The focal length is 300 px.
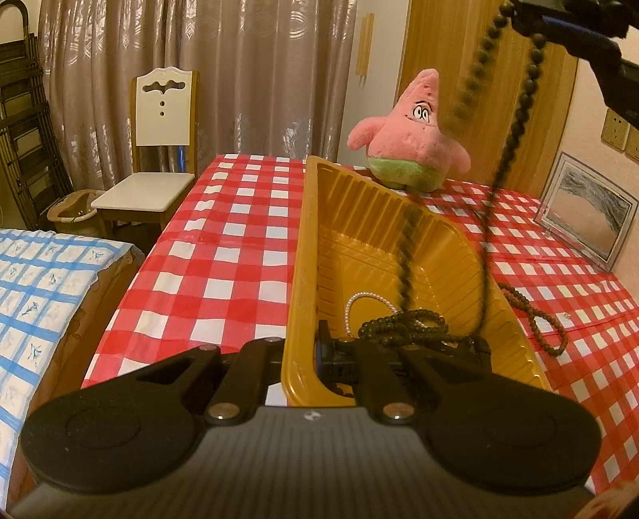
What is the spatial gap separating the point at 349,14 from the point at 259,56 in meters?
0.470

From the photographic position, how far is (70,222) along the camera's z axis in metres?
1.197

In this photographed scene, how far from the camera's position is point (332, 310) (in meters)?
0.236

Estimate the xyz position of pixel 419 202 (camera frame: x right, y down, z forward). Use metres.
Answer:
(0.195, -0.094, 0.517)

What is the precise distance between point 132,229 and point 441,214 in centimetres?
142.9

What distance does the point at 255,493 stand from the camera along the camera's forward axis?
3.6 cm

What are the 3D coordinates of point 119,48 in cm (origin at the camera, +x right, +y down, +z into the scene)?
(-100.8, -107.3, 102.4)

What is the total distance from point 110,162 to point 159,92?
0.551 meters

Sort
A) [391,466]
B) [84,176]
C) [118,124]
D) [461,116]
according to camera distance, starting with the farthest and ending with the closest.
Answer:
[84,176] → [118,124] → [461,116] → [391,466]

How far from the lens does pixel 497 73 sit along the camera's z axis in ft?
1.599

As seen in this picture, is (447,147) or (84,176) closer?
(447,147)

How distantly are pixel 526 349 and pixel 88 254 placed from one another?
96.5 cm

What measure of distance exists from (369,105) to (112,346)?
845 mm

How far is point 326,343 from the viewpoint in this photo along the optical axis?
4.34 inches

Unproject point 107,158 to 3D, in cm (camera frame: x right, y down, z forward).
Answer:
(-119.0, -55.0, 136.6)

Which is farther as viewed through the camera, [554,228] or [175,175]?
[175,175]

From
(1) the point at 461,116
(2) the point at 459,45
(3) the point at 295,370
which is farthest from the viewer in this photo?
(1) the point at 461,116

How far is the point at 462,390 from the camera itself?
63mm

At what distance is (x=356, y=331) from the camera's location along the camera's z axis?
9.06 inches

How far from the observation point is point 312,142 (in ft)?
4.692

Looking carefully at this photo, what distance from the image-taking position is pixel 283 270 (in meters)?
0.322

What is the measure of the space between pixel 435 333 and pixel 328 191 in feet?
0.594

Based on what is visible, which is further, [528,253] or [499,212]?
[499,212]
